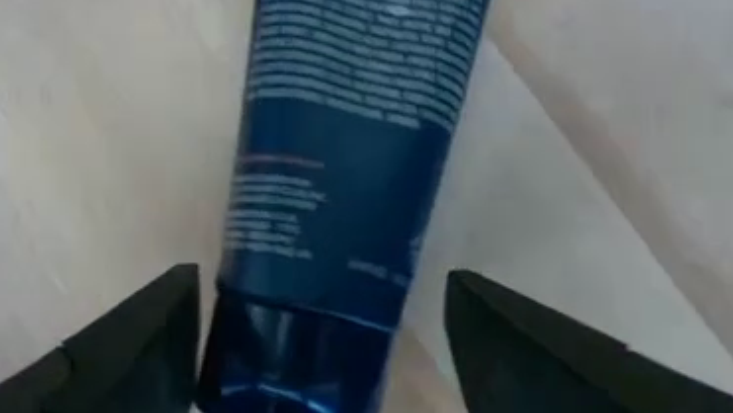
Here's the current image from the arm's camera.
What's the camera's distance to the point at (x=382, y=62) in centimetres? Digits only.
10.3
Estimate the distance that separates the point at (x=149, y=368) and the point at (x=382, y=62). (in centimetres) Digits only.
5.9
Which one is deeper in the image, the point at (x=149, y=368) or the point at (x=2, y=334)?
point at (x=2, y=334)
